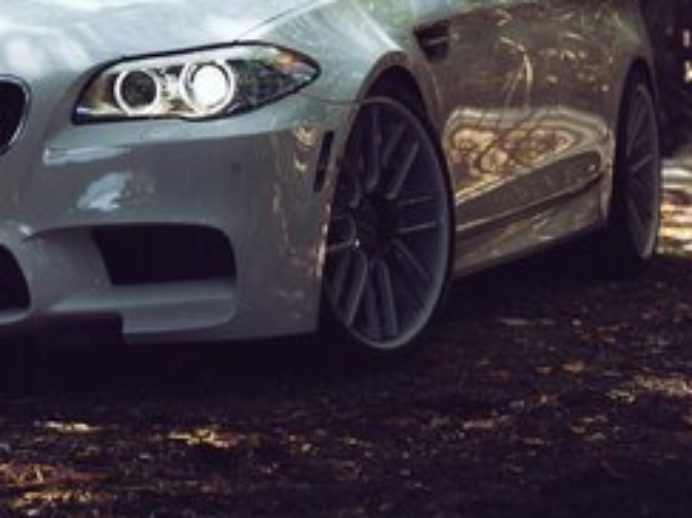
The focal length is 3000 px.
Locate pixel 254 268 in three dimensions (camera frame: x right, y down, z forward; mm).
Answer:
(-200, 22, 6569)

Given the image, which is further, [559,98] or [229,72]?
[559,98]

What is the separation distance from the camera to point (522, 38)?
8088 millimetres

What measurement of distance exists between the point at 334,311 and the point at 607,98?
2.23m

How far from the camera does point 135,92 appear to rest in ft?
21.5

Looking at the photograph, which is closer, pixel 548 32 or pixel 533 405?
pixel 533 405

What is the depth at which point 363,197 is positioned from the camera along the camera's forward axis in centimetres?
707

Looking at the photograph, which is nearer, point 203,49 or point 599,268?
point 203,49

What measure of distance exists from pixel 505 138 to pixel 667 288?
140 centimetres

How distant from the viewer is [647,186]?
9514mm

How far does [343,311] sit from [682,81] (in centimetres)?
816

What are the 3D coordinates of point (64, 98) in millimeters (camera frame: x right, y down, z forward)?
(-610, -348, 6490)

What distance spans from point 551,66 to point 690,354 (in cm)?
105

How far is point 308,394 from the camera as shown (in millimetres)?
6814

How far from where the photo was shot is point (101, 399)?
6.76 meters

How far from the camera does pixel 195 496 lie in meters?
5.54

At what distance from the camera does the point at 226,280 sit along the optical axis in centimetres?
660

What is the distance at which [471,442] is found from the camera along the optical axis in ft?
20.3

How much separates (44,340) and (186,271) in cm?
35

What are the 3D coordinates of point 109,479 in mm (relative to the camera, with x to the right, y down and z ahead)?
(-454, 424, 5764)

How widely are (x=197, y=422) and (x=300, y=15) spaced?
1013 millimetres
